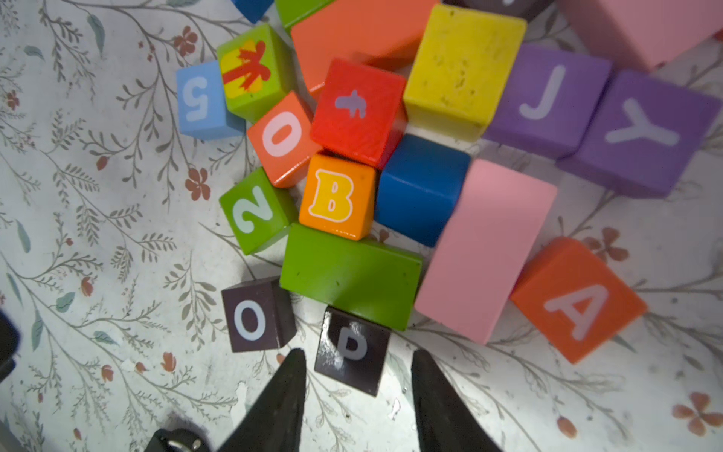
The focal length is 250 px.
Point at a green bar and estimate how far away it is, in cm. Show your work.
Pixel: (362, 277)
Edge pixels: (286, 253), (415, 294)
Apparent span = √((415 − 286)² + (294 − 253)²) = 135 px
Physical span ≈ 6.0 cm
Depth = focal length × physical span / apparent span = 250 × 6.0 / 135 = 11.1 cm
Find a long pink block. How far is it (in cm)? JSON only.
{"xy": [490, 232], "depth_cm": 9.4}
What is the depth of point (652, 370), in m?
0.10
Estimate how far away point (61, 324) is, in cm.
18.6
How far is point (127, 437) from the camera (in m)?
0.17
